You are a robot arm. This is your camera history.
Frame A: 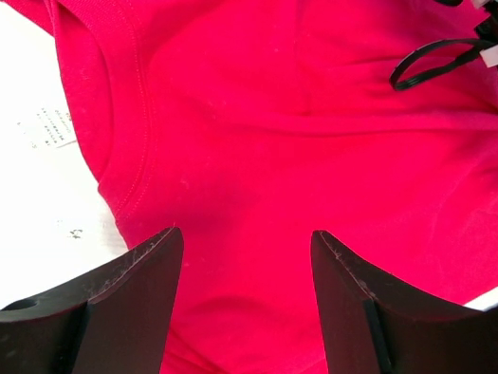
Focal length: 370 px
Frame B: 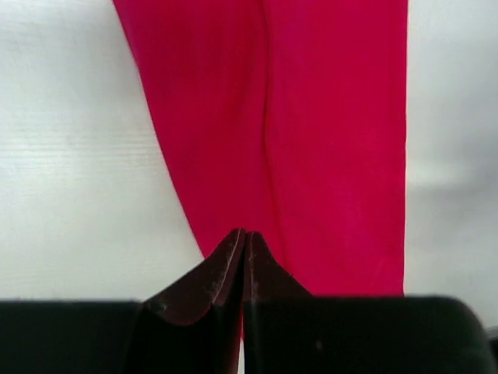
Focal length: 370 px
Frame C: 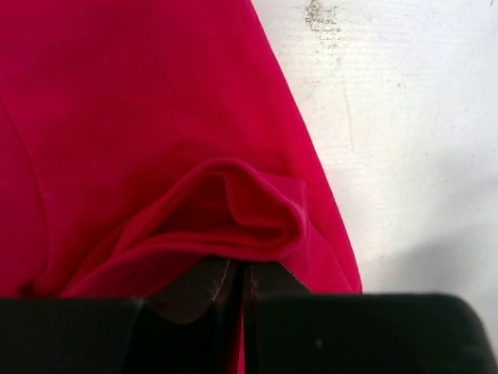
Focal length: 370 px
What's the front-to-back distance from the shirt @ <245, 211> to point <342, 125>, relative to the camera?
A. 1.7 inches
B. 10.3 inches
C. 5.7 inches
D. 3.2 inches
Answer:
A
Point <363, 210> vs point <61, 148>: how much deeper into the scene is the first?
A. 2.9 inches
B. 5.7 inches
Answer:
A
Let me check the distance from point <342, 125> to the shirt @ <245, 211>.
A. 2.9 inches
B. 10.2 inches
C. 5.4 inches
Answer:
A
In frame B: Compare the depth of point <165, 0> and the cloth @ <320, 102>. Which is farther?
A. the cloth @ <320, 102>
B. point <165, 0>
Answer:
A
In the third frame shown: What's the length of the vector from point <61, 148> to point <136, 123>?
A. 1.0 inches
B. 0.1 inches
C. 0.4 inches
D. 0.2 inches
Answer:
A
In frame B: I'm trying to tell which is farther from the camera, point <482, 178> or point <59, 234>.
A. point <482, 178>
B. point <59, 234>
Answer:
A
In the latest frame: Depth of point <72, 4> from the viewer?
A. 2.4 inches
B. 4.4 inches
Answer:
B
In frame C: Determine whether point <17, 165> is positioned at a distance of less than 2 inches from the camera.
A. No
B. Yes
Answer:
A
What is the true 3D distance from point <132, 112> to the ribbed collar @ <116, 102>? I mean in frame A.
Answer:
0.4 inches
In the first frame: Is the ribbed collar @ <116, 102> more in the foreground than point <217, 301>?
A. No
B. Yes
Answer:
B
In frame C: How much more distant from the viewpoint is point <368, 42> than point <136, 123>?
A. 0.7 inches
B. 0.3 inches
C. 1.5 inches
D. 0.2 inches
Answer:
C
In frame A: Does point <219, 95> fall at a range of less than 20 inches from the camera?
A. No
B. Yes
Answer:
B
